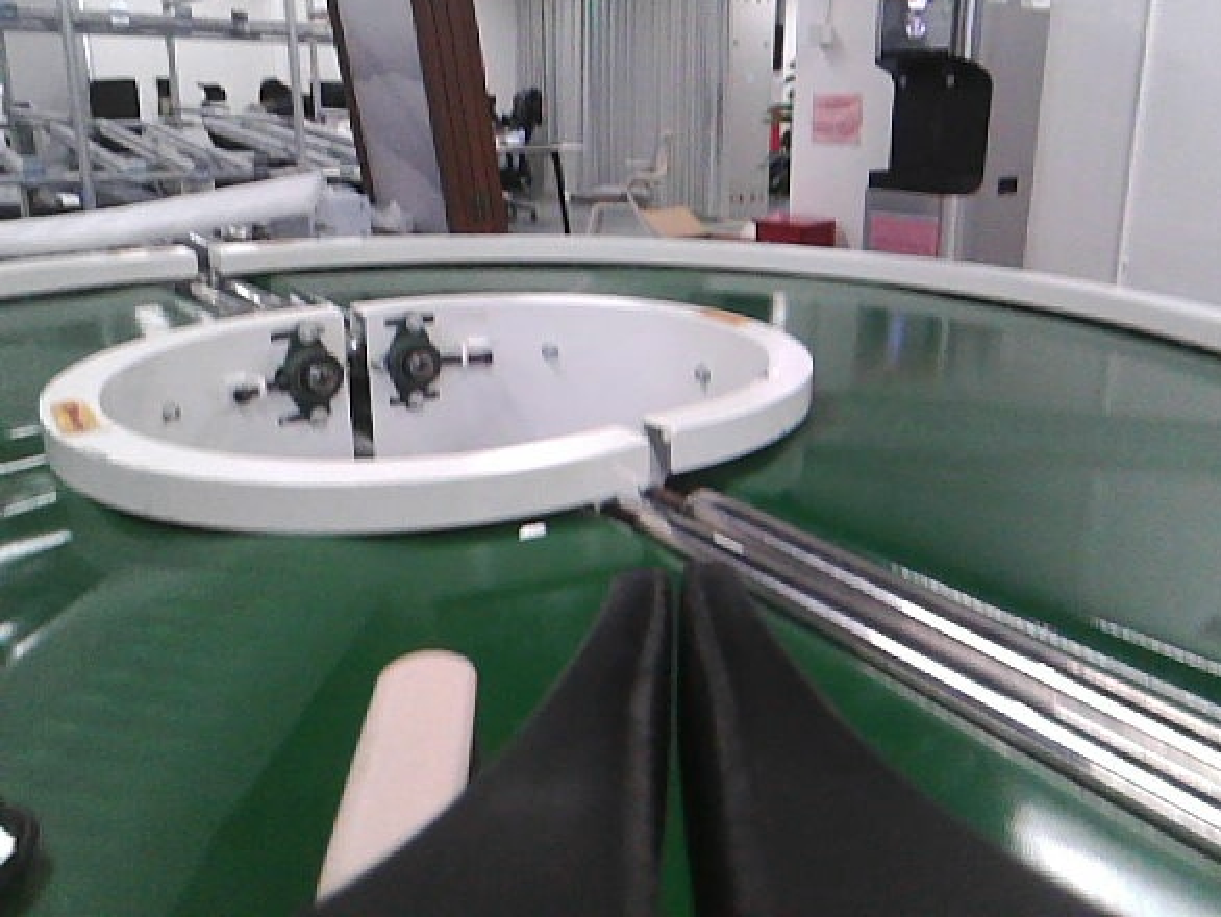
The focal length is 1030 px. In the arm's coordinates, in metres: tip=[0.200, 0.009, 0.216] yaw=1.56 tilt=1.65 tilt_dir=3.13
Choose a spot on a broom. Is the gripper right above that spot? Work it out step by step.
Broom: at (407, 761)
Spot straight below the gripper: below the image
Gap right in the image: about -0.078 m
Gap up in the image: about 0.179 m
Image right, in the arm's axes = (cos(yaw), sin(yaw)) = (cos(1.56), sin(1.56)) = (0.011, 1.000)
Image up, in the arm's axes = (-sin(yaw), cos(yaw)) = (-1.000, 0.011)
Move = gap right * image right + gap up * image up = -0.078 * (0.011, 1.000) + 0.179 * (-1.000, 0.011) = (-0.180, -0.076) m
New position = tip + move = (0.200, 0.009) + (-0.180, -0.076) = (0.020, -0.067) m
Distance to move = sqrt((-0.180)^2 + (-0.076)^2) = 0.195 m
Lined up (within 0.02 m)? 0.195 >= 0.02, so no
